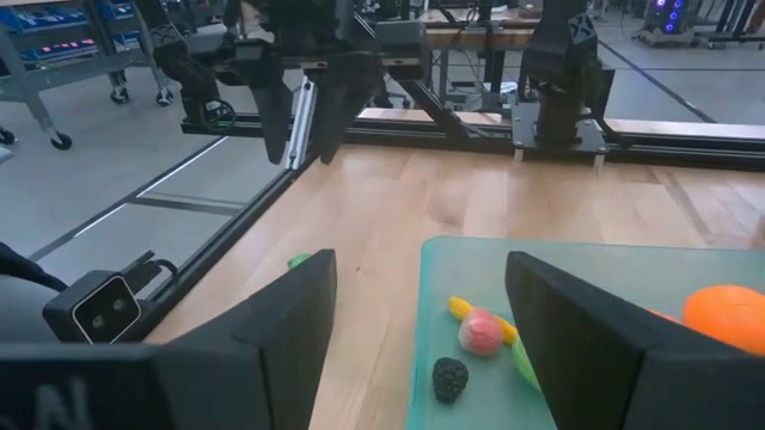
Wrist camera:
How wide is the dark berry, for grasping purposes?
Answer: Around 0.022 m.
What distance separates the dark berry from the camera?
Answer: Around 0.249 m.
